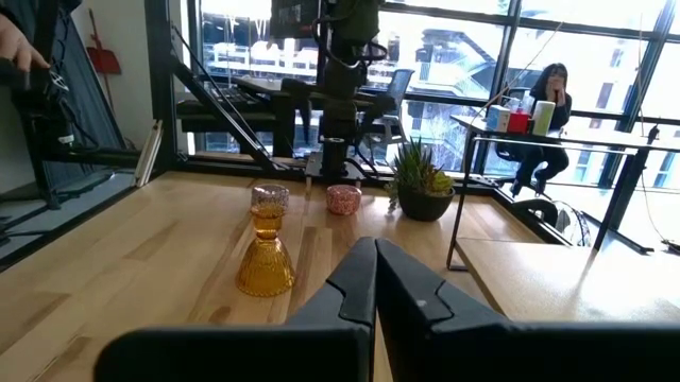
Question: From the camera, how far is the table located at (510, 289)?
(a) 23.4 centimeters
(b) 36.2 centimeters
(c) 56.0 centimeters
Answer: (b) 36.2 centimeters

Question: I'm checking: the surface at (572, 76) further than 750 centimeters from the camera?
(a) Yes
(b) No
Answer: (b) No

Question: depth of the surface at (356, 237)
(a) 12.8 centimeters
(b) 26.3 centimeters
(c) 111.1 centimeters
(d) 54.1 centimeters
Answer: (d) 54.1 centimeters

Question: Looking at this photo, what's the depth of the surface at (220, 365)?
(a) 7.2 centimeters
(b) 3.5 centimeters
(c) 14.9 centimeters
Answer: (b) 3.5 centimeters

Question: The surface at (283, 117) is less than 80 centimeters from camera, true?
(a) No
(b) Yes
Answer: (a) No

